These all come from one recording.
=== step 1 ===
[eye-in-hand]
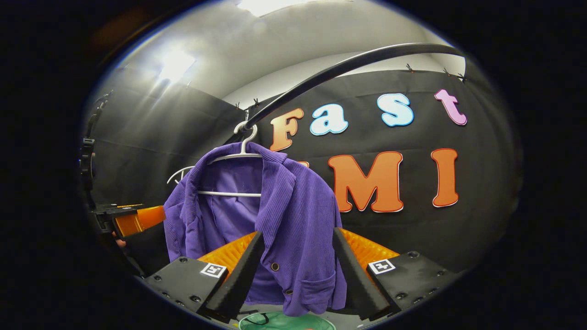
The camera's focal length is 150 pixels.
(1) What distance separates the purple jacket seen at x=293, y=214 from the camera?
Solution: About 0.278 meters.
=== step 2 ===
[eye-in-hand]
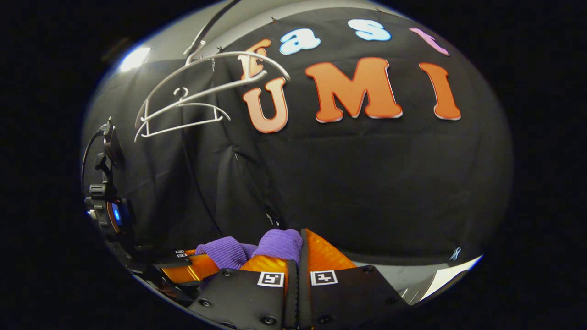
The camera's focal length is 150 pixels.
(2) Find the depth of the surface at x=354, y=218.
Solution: About 0.705 meters.
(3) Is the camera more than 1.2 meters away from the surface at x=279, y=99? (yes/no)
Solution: No.
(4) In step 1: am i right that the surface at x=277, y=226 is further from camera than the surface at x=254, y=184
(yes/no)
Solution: No.
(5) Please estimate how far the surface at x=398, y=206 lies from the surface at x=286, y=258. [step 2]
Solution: About 0.687 meters.
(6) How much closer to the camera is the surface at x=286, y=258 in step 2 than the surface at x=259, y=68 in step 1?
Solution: 1.919 meters.
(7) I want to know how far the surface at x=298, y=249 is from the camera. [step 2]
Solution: About 0.102 meters.
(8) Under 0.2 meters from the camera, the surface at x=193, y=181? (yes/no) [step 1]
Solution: No.
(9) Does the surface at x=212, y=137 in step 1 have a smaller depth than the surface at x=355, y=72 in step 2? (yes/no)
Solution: No.
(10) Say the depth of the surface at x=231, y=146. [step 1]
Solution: About 0.337 meters.
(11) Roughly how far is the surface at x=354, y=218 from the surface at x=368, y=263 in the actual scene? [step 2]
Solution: About 0.423 meters.
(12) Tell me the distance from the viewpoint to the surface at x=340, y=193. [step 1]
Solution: About 0.706 meters.
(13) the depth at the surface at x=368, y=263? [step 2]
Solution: About 0.685 meters.
